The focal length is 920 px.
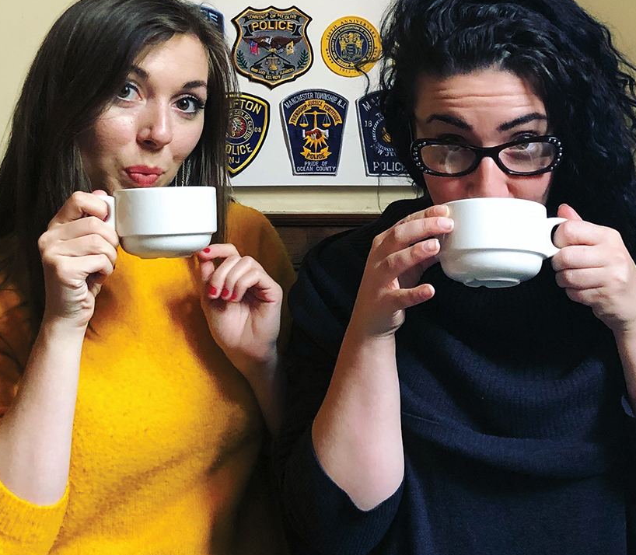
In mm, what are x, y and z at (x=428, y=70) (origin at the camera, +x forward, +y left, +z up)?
(1085, -130, 241)

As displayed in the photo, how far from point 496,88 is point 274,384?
1.51 ft

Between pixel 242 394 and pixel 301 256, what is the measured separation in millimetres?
513

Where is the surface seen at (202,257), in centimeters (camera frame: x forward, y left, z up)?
(114, 14, 2)

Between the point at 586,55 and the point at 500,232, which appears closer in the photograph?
the point at 500,232

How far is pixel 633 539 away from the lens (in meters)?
1.05

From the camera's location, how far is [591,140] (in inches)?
43.0

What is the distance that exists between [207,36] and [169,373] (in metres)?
0.45

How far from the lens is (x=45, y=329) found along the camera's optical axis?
107 cm

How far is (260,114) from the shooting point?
1751mm

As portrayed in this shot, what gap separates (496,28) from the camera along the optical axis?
3.45ft

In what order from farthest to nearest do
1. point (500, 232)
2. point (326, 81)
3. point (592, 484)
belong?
point (326, 81) > point (592, 484) > point (500, 232)

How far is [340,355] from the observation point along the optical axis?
41.2 inches

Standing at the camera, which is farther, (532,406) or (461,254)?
(532,406)

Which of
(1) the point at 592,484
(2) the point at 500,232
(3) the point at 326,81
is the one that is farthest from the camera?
(3) the point at 326,81

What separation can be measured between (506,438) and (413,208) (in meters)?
0.33

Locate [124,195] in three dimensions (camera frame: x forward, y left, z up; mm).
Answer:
(1051, 212, 89)

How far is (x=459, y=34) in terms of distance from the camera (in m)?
1.06

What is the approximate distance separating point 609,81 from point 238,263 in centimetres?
51

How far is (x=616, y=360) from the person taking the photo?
1073 millimetres

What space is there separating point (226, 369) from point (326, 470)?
0.82 feet

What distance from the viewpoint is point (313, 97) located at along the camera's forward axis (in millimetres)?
1728

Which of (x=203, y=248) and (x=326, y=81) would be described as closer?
(x=203, y=248)
